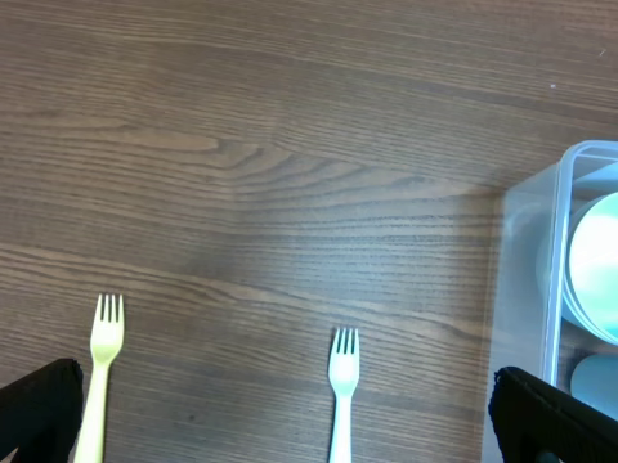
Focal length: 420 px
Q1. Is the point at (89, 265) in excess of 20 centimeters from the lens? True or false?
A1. True

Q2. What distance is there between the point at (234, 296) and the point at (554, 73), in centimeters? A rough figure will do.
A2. ~36 centimeters

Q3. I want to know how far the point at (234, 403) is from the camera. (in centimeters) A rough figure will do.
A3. ~34 centimeters

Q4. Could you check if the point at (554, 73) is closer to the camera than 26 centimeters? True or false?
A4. False

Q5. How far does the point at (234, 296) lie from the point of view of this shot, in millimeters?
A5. ~353 millimeters

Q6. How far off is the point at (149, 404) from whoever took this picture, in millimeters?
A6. ~336 millimeters

